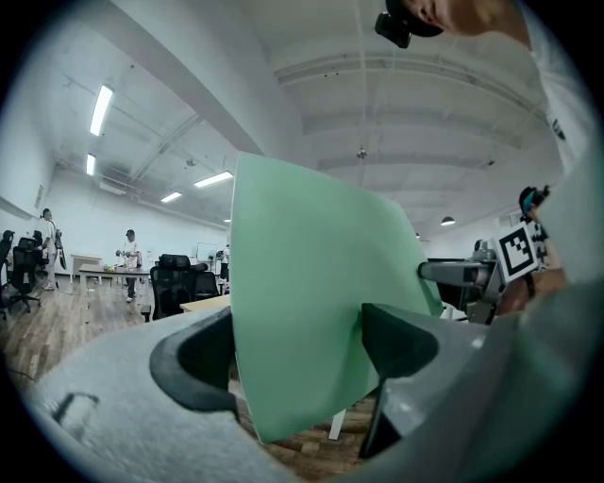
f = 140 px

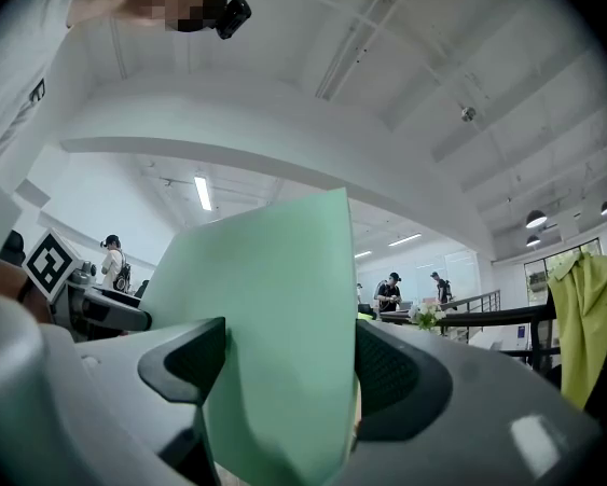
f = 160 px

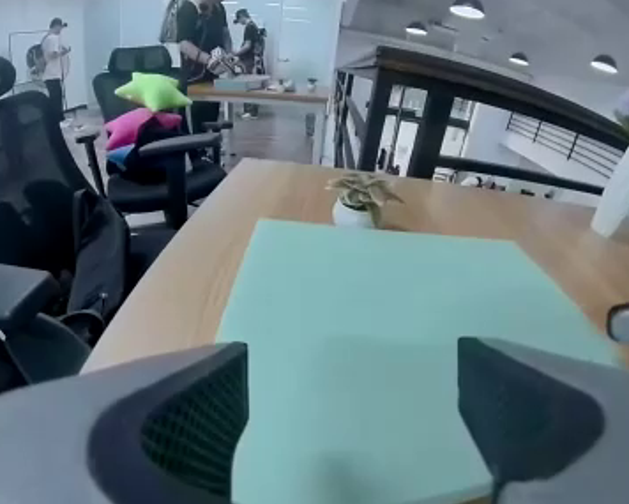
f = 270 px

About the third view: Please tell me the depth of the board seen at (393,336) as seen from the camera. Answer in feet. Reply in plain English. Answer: The camera sees the board seen at (393,336) at a depth of 0.6ft.
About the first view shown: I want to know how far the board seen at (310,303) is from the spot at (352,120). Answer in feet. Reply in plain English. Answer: The estimated distance from the spot at (352,120) to the board seen at (310,303) is 10.4ft.
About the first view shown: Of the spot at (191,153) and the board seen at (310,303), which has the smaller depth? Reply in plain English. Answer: Of the spot at (191,153) and the board seen at (310,303), the lower depth value goes to the board seen at (310,303).
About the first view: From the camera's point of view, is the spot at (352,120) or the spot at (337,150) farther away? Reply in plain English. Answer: Of the pair the spot at (337,150) and the spot at (352,120), the one farther out is the spot at (337,150).
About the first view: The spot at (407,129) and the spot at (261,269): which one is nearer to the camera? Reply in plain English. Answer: Of the spot at (407,129) and the spot at (261,269), the shallower in depth is the spot at (261,269).
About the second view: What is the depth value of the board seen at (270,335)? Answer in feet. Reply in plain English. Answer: By my estimate, the board seen at (270,335) is 0.3ft from the camera.
